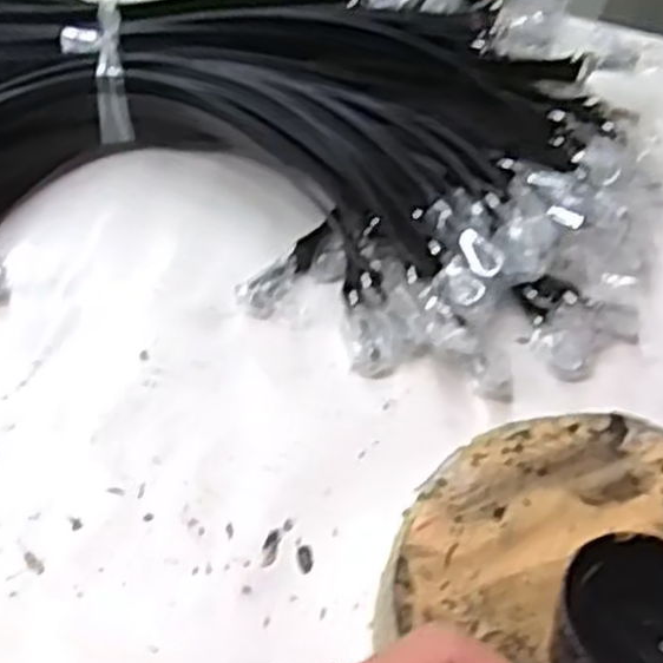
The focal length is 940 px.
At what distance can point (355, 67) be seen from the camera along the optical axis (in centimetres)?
58.7

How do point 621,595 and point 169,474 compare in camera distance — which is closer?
point 621,595

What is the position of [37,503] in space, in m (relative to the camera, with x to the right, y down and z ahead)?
(-0.141, 0.082, 0.434)

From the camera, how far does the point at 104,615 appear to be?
1.340 feet

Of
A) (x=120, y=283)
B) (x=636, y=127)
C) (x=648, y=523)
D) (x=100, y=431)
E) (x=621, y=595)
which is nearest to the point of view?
(x=621, y=595)

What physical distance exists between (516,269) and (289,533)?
18.5 cm

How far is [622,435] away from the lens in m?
0.44

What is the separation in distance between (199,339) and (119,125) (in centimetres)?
15.1

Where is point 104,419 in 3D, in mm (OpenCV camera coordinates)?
(-116, 45, 469)

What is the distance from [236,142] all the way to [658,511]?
0.30m

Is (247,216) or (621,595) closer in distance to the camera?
(621,595)

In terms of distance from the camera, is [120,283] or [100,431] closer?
[100,431]

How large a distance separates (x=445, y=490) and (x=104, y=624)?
6.37 inches

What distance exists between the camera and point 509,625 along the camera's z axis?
377mm

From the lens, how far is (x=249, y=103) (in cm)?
54.2

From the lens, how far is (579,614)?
0.34 metres

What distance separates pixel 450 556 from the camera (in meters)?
0.39

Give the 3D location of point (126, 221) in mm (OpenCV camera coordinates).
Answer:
(-123, -65, 553)

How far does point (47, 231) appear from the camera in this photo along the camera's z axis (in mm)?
539

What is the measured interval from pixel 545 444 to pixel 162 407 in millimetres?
190

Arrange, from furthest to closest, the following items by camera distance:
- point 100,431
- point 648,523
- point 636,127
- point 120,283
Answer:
point 636,127
point 120,283
point 100,431
point 648,523

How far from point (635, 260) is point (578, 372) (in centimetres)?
8.6

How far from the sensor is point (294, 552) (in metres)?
0.44
